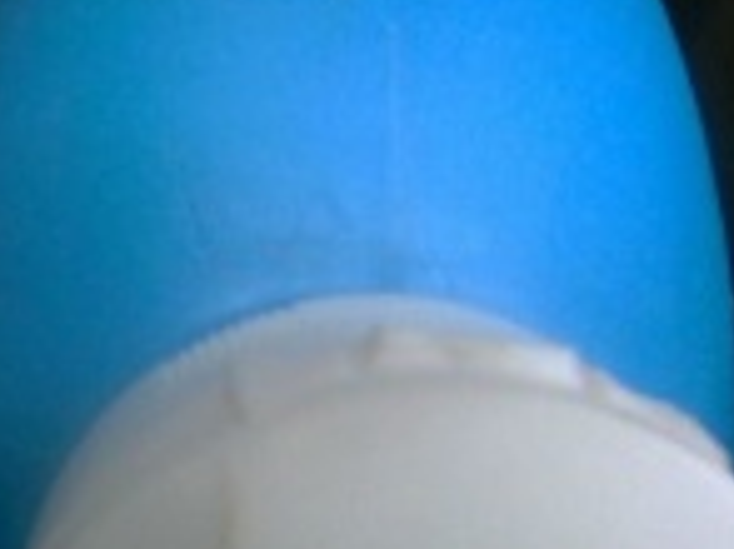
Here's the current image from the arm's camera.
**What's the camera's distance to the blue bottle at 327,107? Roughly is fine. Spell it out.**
Seven centimetres

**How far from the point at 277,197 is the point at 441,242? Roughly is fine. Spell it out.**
One centimetre

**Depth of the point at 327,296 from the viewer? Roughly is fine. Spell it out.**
Seven centimetres

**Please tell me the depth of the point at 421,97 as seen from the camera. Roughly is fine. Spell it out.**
Seven centimetres

